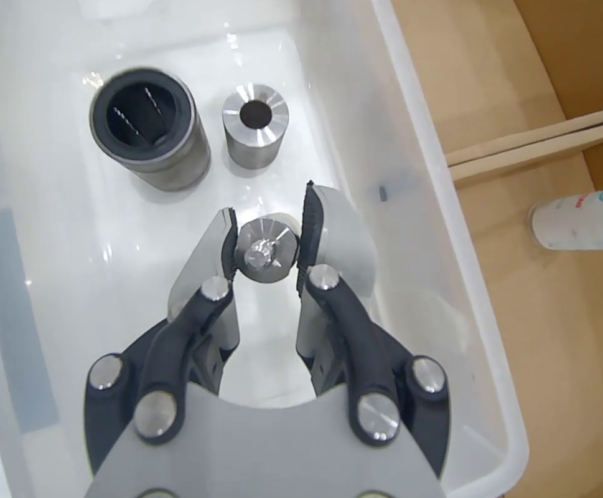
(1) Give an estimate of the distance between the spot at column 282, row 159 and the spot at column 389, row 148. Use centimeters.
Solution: 8.9 cm
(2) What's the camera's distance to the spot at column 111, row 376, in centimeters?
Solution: 6.9 cm
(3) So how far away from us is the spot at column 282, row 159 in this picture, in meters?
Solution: 0.214 m
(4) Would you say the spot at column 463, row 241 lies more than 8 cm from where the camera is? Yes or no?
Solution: yes
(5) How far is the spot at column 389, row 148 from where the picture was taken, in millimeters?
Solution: 151 mm
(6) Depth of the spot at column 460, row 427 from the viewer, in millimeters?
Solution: 163 mm
